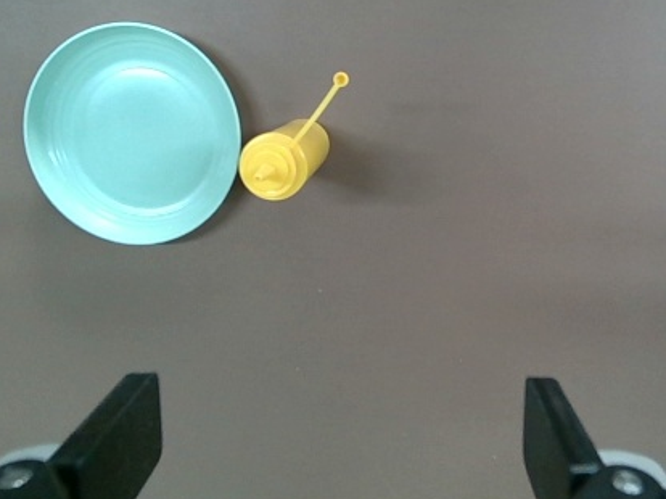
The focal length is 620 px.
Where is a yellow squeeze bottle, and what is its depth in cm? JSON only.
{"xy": [282, 156], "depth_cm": 42.2}
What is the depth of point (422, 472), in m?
0.613
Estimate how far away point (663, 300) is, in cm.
57.7
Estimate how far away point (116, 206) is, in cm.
57.8
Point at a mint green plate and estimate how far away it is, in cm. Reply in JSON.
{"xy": [132, 132], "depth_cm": 57.3}
